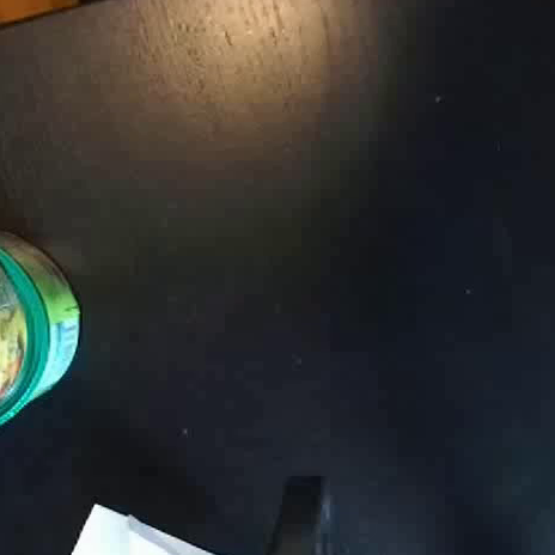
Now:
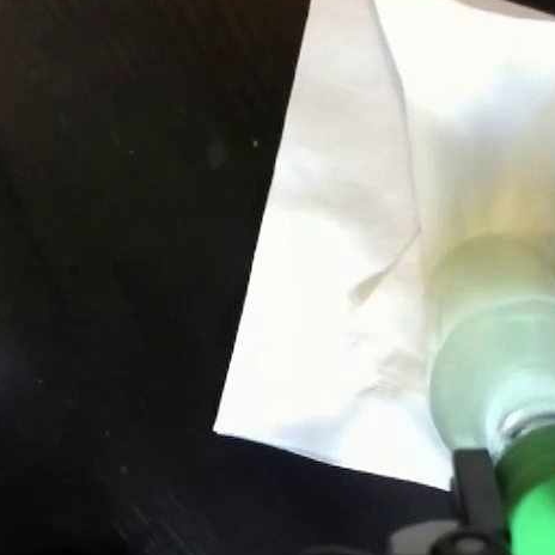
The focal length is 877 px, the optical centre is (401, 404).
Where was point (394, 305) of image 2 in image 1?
out of view
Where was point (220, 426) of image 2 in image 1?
out of view
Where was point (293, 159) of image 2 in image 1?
out of view
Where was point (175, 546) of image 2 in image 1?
out of view
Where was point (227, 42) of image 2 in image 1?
[21, 550]
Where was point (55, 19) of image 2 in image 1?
out of view
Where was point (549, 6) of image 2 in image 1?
out of view
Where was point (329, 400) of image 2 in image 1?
out of view
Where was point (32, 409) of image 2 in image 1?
out of view
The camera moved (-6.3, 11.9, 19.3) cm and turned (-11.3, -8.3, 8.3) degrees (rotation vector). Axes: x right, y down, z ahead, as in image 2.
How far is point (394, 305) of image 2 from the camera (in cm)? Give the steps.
Match in image 1: out of view, so can't triangulate
Depth ≈ 30.5 cm
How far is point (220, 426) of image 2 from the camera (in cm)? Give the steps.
Match in image 1: out of view, so can't triangulate
Depth ≈ 32.2 cm
